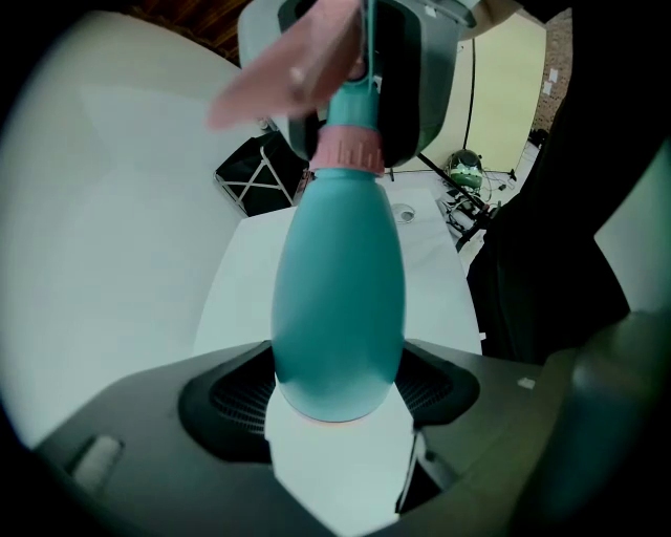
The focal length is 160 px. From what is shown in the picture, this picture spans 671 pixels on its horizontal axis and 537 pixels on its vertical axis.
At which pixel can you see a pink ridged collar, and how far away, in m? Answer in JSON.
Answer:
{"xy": [350, 151], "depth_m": 0.054}

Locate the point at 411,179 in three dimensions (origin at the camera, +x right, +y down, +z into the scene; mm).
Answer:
(801, -907, 1456)

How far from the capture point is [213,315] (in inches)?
13.42

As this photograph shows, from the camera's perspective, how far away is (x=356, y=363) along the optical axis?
56mm

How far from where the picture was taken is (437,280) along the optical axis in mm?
248

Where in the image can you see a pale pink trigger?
[289, 80]

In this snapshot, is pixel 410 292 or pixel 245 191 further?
pixel 245 191

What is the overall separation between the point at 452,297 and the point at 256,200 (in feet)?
4.728

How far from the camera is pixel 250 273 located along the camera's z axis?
369 mm

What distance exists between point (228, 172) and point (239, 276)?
110.6 cm

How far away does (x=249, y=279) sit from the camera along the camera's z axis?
360mm

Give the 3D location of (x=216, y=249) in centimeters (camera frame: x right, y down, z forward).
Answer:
(-89.9, -12.7, 103.2)

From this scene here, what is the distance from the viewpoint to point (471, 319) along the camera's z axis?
0.202m

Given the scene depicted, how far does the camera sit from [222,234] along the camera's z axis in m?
1.090

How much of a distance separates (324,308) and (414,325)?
0.746 ft

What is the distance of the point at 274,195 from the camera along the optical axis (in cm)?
116.0

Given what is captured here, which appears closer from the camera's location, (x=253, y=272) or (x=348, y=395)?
(x=348, y=395)

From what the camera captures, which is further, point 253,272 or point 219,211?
point 219,211

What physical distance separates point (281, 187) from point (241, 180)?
32.9 centimetres
